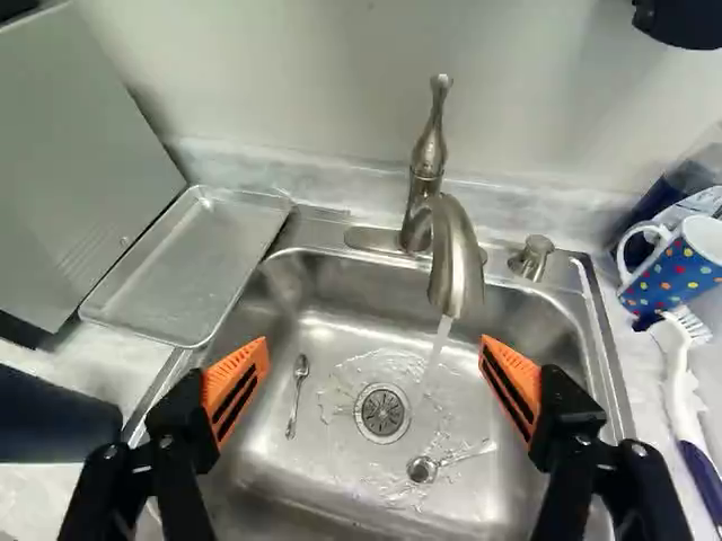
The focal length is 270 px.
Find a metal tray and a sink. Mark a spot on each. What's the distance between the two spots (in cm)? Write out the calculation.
Metal tray: pixel (185, 266), depth ~ 47.0 cm
Sink: pixel (296, 480), depth ~ 47.6 cm
Difference in the image plane ~ 42.7 cm
Depth difference = 47.6 - 47.0 = 0.6 cm
Distance = sqrt(difference in the image plane**2 + depth difference**2) = sqrt(42.7**2 + 0.6**2) = 42.7 cm
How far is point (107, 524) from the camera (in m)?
0.08
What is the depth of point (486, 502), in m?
0.45
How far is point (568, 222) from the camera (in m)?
0.47
